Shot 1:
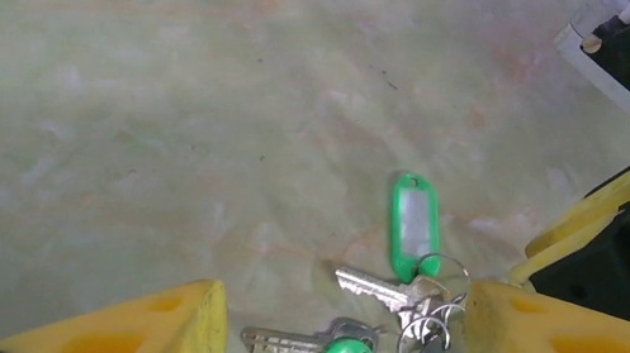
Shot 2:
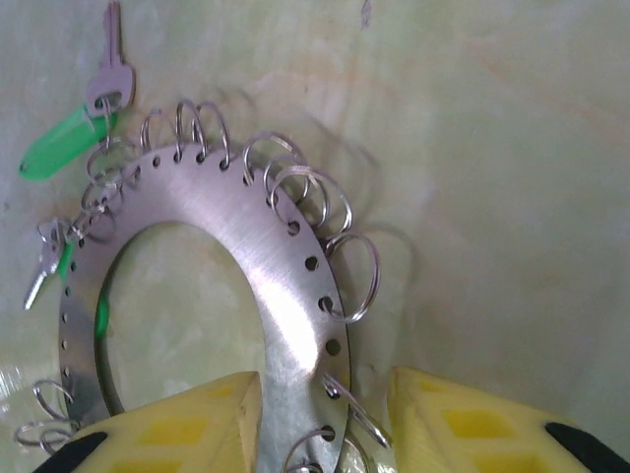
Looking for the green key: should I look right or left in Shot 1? Right.
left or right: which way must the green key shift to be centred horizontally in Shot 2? Right.
